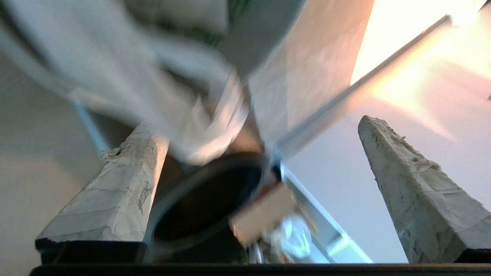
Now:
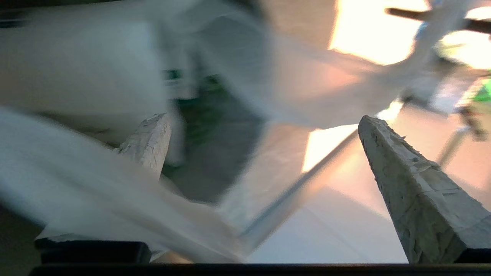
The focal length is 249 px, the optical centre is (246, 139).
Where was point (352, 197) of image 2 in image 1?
[400, 110]
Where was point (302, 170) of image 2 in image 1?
[348, 80]
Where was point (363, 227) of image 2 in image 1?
[407, 139]
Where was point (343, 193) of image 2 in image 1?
[390, 105]
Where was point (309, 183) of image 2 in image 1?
[353, 95]
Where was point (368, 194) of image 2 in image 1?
[418, 106]
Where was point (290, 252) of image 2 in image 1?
[328, 158]
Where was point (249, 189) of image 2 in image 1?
[291, 96]
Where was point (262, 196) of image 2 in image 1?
[303, 105]
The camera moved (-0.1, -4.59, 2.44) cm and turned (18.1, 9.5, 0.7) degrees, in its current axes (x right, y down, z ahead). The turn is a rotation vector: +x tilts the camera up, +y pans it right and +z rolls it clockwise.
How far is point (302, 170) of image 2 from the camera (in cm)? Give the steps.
In image 1: (348, 80)
Lens distortion: small
Corrected for the turn = (348, 80) rotated by (-18.1, -9.5, -0.7) degrees = (300, 160)
Shift in y = 160 - 170 = -10 px
Pixels from centre = 160 - 139 = 21 px
Depth = (focal length · move down - pixels from centre · move ahead) / shift = (249 · (-4.59) - 21 · 2.44) / (-10) = (-1142.91 - 51.24) / (-10) = -1194.15 / (-10) = 119.4 cm
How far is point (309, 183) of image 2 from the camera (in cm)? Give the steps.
In image 1: (353, 95)
Lens distortion: small
Corrected for the turn = (353, 95) rotated by (-18.1, -9.5, -0.7) degrees = (306, 174)
Shift in y = 174 - 183 = -9 px, too small to triangulate
Depth ≈ 124.6 cm
